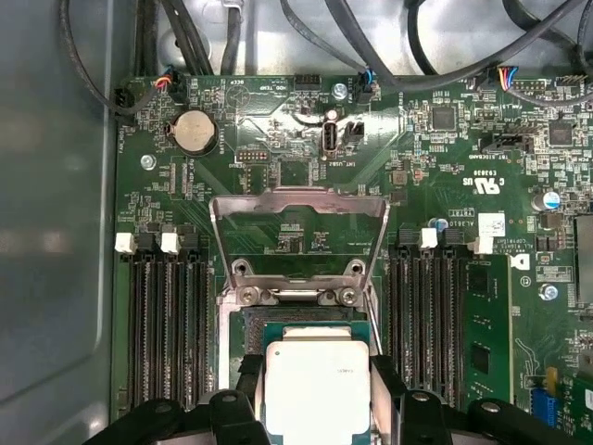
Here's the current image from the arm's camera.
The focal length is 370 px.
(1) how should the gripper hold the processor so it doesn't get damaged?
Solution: hold it gently by its edges and keep the contacts on the underside from touching anything.
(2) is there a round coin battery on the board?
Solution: yes, there's a round silver one near the top left of the board.
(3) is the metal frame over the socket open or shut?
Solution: open, swung up
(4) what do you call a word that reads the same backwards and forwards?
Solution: it's called a palindrome, like 'level'.
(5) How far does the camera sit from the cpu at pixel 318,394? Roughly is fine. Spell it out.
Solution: fifteen centimetres
